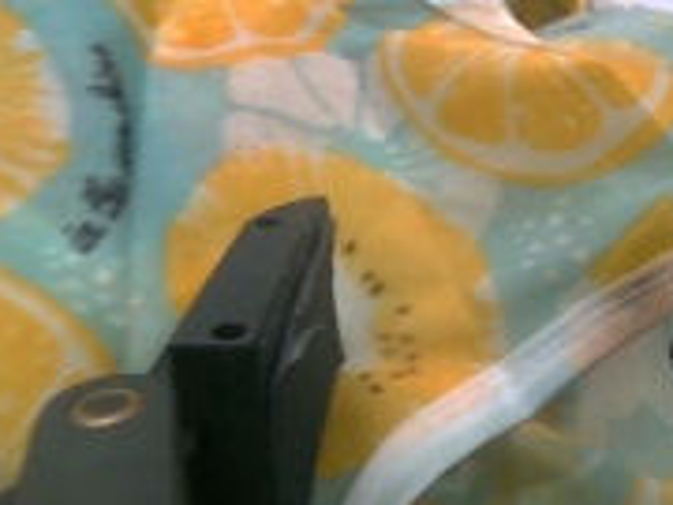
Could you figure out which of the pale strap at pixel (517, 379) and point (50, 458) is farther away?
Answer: pale strap at pixel (517, 379)
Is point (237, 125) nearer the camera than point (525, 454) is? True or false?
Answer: False.
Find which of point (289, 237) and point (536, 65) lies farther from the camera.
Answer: point (536, 65)
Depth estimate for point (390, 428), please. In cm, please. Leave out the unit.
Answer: 10.5
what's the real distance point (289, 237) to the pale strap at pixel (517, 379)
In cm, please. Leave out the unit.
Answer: 4.0
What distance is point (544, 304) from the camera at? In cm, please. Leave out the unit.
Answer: 12.3
